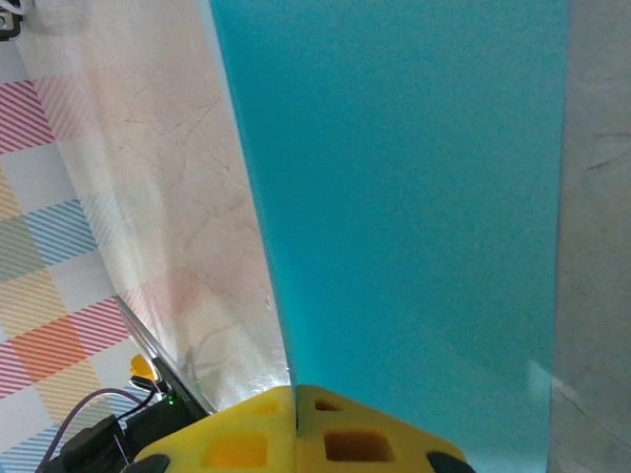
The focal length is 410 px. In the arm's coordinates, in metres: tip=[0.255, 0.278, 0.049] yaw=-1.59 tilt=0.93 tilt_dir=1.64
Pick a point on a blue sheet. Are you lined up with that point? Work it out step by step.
Blue sheet: pixel (401, 121)
Spot straight below the gripper: (410, 337)
Offset right in the picture ≈ -0.009 m
Offset up in the picture ≈ 0.057 m
Picture right, in the arm's axes = (cos(yaw), sin(yaw)) = (cos(-1.59), sin(-1.59)) = (-0.019, -1.000)
Picture up, in the arm's axes = (-sin(yaw), cos(yaw)) = (1.000, -0.019)
Move = offset right × picture right + offset up × picture up = -0.009 × (-0.019, -1.000) + 0.057 × (1.000, -0.019) = (0.057, 0.008) m
Goal = tip + move = (0.255, 0.278) + (0.057, 0.008) = (0.312, 0.286) m
Distance to move = √(0.057² + 0.008²) = 0.058 m
Lined up (within 0.02 m)? 0.058 ≥ 0.02, so no
